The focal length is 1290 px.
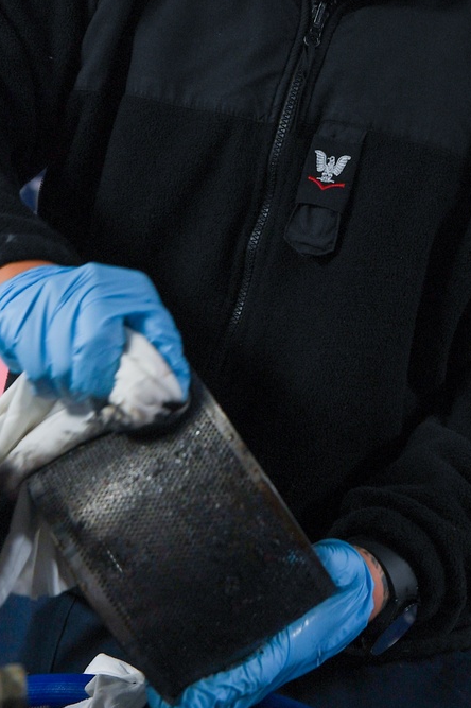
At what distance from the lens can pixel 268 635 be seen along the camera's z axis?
35.6 inches

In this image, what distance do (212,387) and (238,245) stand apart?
0.43 feet

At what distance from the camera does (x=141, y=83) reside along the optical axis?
1184mm

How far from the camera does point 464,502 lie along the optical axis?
1.15 metres

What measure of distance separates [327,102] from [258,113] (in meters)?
0.06

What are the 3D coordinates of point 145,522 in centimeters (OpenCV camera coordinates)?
(-6, 11, 88)

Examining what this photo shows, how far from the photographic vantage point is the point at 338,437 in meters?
1.20

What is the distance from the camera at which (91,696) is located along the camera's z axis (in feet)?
3.38

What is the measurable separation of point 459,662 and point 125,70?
0.65m

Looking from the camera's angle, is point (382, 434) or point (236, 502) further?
point (382, 434)

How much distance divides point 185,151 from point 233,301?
0.47 ft

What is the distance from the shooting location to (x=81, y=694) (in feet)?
3.47

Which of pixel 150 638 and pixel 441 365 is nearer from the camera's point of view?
pixel 150 638

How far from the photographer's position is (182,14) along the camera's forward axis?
1.19 metres

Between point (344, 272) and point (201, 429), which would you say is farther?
point (344, 272)

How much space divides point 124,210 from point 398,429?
1.06 feet

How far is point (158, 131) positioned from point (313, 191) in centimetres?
16

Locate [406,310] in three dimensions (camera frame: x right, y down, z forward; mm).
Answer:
(156, -40, 1175)

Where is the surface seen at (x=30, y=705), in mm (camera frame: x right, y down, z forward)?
(-159, 269, 1053)

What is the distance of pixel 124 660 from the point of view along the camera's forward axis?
112cm

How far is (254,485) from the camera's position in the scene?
853mm
